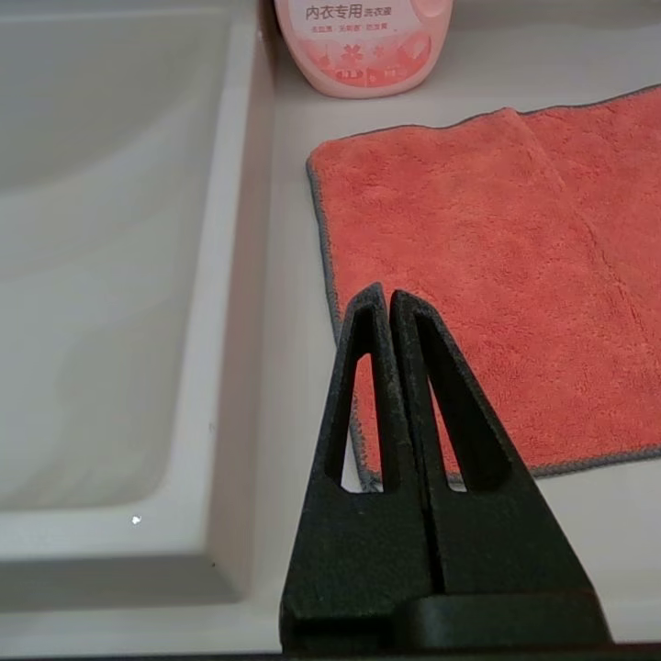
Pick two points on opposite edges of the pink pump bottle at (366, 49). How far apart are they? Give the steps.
Actual size: about 8.9 cm
Endpoints: (289, 49), (440, 49)
Size in pixels = 440 - 289 = 151 px
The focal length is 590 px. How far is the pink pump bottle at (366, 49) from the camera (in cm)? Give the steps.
Depth = focal length * actual size / size in pixels = 590 * 8.9 / 151 = 34.8 cm
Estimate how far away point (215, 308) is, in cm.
22.9
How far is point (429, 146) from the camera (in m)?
0.335
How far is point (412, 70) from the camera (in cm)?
35.6
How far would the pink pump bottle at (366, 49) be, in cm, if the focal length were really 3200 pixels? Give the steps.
Depth = focal length * actual size / size in pixels = 3200 * 8.9 / 151 = 188.6 cm
